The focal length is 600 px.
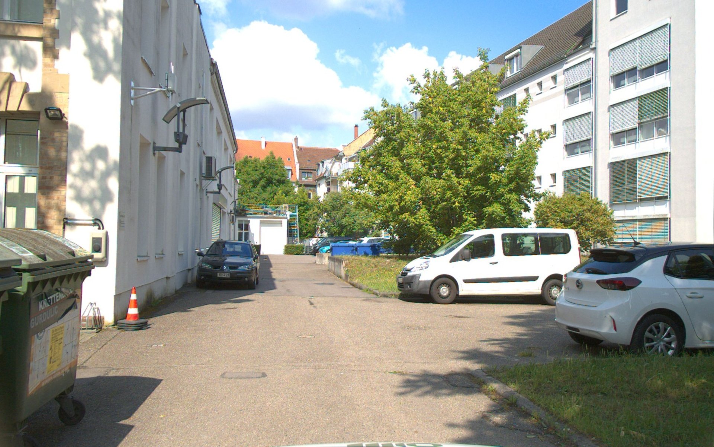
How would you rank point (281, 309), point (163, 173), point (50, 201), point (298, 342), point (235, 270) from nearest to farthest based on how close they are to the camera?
1. point (298, 342)
2. point (50, 201)
3. point (281, 309)
4. point (163, 173)
5. point (235, 270)

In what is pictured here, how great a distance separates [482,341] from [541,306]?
6130mm

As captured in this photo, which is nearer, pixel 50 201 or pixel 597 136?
pixel 50 201

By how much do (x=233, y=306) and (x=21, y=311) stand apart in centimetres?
1043

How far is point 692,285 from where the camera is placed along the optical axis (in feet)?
25.4

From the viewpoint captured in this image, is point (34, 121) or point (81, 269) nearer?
point (81, 269)

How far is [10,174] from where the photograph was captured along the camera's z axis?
10.7m

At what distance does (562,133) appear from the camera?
3840 cm

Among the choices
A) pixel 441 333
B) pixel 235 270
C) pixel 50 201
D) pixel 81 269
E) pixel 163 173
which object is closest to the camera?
pixel 81 269

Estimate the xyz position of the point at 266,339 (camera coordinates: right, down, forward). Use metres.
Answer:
(-1.40, 1.65, 8.72)

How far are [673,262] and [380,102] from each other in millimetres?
19845

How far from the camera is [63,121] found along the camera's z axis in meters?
10.2

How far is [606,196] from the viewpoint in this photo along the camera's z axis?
34.2 meters

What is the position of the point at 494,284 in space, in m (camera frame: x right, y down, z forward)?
(3.48, 1.61, 15.88)

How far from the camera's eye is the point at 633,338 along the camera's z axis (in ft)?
23.6

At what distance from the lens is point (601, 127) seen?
114ft

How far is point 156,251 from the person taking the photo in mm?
12955

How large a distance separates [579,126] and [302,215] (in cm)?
4710

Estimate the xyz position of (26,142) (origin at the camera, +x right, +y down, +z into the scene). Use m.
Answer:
(-6.02, -1.31, 10.74)

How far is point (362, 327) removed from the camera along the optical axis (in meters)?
10.0

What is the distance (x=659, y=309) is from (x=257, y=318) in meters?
6.82

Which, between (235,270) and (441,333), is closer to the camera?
(441,333)

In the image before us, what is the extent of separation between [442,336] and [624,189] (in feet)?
90.1
